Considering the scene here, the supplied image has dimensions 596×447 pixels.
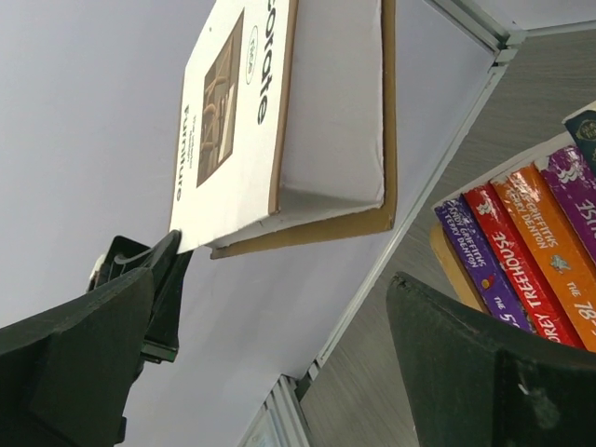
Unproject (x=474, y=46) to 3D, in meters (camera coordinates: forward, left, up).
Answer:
(0.700, -0.299, 0.301)

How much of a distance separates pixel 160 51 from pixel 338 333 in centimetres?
55.1

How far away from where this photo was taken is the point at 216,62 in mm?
233

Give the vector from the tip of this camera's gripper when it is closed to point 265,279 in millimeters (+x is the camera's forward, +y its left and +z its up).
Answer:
(584, 48, -83)

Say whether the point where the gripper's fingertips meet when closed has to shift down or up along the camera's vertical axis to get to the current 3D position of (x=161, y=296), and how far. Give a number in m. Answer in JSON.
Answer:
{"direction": "down", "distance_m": 0.031}

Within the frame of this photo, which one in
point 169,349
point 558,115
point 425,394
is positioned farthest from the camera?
point 558,115

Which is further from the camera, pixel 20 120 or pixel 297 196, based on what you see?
pixel 20 120

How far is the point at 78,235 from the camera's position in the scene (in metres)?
0.60

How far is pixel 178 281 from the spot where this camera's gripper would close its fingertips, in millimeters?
146

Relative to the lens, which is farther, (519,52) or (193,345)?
(193,345)

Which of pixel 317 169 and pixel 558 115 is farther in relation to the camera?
pixel 558 115

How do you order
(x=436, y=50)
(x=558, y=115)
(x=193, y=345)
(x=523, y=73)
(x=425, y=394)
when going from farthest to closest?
1. (x=193, y=345)
2. (x=436, y=50)
3. (x=523, y=73)
4. (x=558, y=115)
5. (x=425, y=394)

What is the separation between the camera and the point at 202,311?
71.7cm

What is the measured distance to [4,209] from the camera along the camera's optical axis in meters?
0.56

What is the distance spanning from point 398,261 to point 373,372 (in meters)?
0.18

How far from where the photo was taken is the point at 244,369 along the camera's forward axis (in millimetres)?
788

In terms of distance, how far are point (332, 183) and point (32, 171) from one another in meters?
0.58

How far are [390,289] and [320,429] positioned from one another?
23.31 inches

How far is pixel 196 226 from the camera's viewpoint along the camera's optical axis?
0.768 feet

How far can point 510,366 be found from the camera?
2.86 inches

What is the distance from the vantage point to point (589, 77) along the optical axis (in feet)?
1.63

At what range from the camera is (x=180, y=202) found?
0.28 m

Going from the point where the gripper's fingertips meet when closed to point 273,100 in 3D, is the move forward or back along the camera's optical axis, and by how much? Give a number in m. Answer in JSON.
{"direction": "back", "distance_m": 0.018}

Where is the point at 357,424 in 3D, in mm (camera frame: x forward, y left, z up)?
(585, -86, -292)

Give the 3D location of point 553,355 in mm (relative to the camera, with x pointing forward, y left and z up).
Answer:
(73, -45, -23)

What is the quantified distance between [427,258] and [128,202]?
1.513 ft

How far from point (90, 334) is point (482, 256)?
21.5cm
